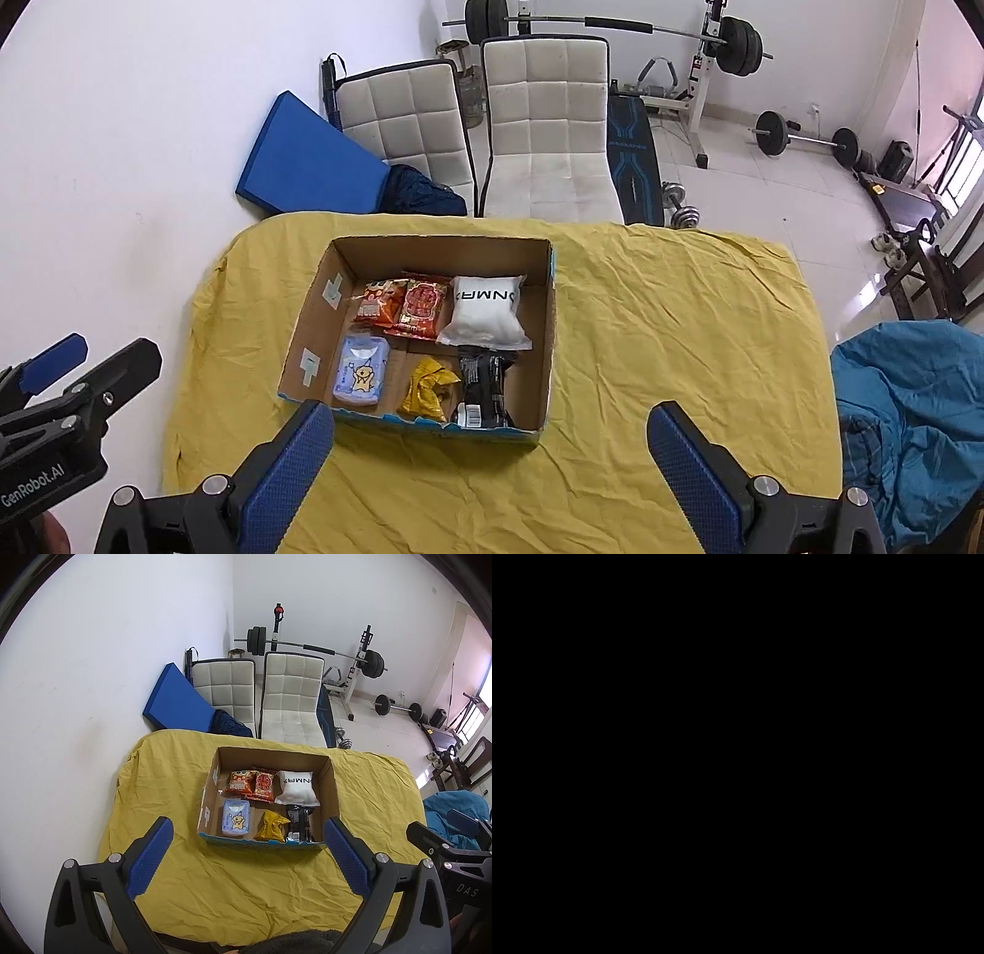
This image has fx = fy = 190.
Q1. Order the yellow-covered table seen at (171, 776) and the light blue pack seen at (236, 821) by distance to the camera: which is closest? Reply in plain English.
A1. Weighing the yellow-covered table seen at (171, 776) against the light blue pack seen at (236, 821) for camera distance, the nearer is the light blue pack.

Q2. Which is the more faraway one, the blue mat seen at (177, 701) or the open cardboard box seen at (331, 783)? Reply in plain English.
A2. From the camera's viewpoint, the farther of the blue mat seen at (177, 701) and the open cardboard box seen at (331, 783) is the blue mat.

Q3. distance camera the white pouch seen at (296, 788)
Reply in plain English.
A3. The estimated depth of the white pouch seen at (296, 788) from the camera is 0.502 m.

